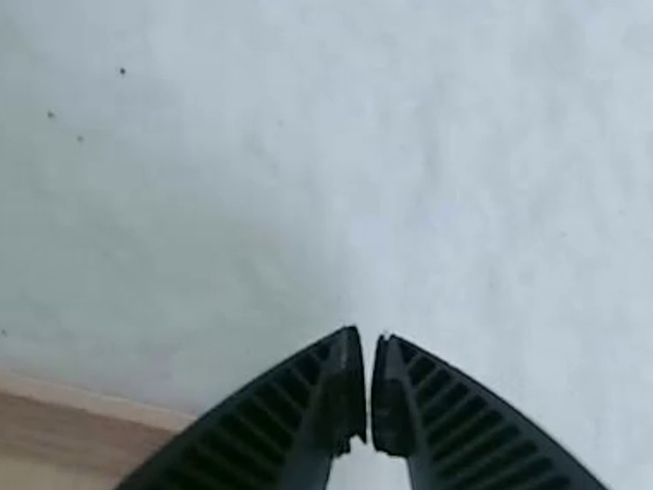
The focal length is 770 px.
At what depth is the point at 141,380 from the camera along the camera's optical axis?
0.146m

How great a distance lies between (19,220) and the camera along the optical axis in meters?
0.143

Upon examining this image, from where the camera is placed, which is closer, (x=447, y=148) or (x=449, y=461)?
(x=449, y=461)

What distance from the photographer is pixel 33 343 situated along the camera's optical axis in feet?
0.477

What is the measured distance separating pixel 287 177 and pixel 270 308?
0.024 meters

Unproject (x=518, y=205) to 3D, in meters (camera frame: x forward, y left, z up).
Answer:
(0.138, -0.035, 0.007)

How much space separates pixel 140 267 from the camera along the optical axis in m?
0.143

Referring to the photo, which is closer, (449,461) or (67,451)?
(449,461)

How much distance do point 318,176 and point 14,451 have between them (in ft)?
0.237

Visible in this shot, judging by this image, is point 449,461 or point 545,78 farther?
point 545,78

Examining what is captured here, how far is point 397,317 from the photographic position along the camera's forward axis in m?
0.142

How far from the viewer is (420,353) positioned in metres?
0.123

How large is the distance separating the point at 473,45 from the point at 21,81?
0.078 metres

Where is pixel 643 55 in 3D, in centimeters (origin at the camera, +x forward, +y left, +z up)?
(13.4, -5.7, 3.4)

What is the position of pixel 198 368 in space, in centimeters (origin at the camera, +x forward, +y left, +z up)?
(14.5, 2.3, -2.3)

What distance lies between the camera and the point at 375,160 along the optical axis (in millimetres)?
139

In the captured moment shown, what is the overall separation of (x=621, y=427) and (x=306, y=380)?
0.065 meters

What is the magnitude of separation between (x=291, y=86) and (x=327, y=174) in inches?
0.65

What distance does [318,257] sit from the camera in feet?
0.464

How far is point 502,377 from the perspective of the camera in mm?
142

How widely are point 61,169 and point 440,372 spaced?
0.075 metres
